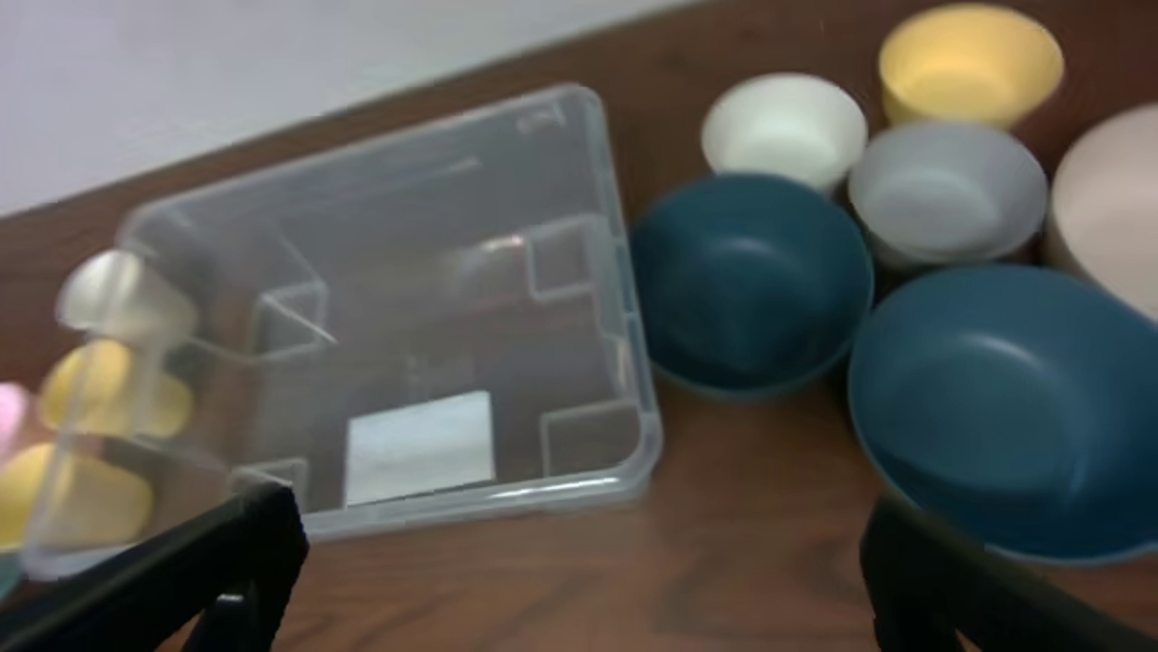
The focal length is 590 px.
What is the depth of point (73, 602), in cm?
5.7
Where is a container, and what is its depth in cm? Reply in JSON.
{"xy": [408, 364], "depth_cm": 49.3}
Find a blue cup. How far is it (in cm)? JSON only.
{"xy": [749, 254], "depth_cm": 45.9}
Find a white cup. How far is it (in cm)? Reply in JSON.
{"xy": [786, 127], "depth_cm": 49.6}
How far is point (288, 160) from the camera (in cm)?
65.2
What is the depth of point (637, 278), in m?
0.446
